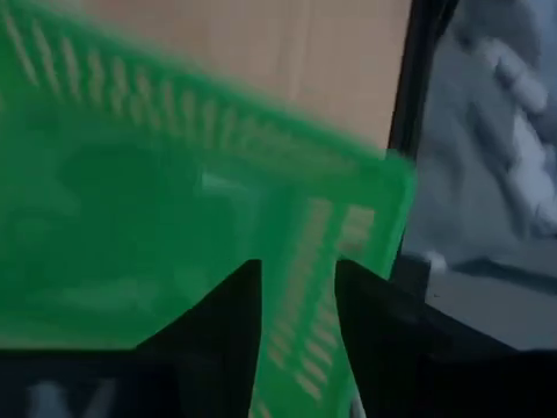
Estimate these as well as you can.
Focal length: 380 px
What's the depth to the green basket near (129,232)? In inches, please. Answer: It's about 6.4 inches away.
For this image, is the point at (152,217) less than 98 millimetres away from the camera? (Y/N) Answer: N.
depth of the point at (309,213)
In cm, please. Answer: The depth is 19.4 centimetres.
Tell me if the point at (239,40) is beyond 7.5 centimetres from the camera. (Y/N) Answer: Y.
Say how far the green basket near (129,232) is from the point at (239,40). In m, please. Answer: ~0.100 metres
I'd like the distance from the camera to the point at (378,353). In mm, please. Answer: 76 millimetres from the camera.
